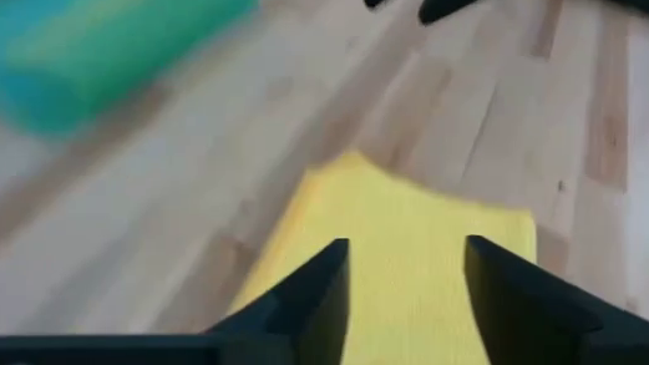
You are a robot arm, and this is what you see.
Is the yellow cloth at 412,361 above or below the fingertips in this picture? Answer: below
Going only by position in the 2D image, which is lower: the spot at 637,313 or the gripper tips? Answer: the spot at 637,313
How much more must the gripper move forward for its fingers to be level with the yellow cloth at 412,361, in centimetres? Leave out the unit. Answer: 7.9
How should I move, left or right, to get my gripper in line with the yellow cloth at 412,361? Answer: right
